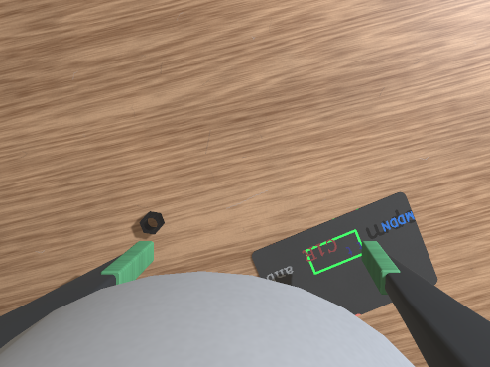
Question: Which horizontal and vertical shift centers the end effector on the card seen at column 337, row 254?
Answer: That's 3.9cm to the right and 1.5cm down.

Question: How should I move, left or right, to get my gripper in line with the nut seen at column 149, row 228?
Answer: Left for the nut seen at column 149, row 228.

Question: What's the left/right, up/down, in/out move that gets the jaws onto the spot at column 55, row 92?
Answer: Approximately 10.1cm to the left, 6.9cm up and 3.1cm forward.

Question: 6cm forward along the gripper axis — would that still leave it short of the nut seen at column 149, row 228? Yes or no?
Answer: No.

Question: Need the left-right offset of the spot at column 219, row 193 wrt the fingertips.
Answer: From here, 2.2cm to the left.

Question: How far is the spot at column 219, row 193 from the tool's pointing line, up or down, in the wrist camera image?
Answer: About 1.8cm up.

